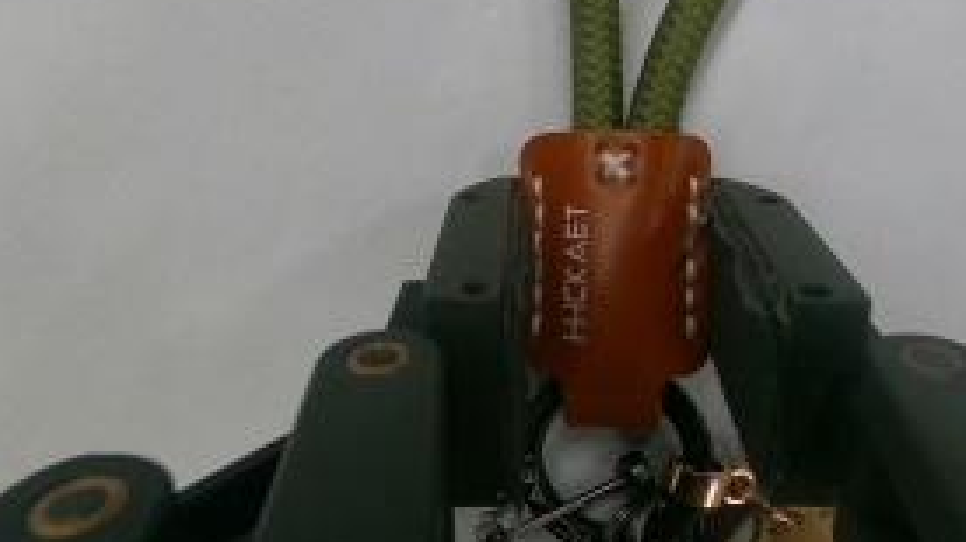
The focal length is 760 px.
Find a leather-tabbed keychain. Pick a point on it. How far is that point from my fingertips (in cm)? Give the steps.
Where the fingertips would meet: at (600, 222), depth ≈ 10.8 cm
Leather-tabbed keychain: at (614, 183), depth ≈ 9.0 cm
Forward = object depth − fingertip depth = 9.0 − 10.8 = -1.8 cm
Right of the fingertips ≈ 0.1 cm
Down from the fingertips ≈ -0.4 cm
Distance = √(forward² + right² + down²) = √((-1.8)² + 0.1² + (-0.4)²) = 1.8 cm
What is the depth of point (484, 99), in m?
0.113
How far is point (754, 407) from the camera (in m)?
0.082
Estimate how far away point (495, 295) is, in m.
0.075
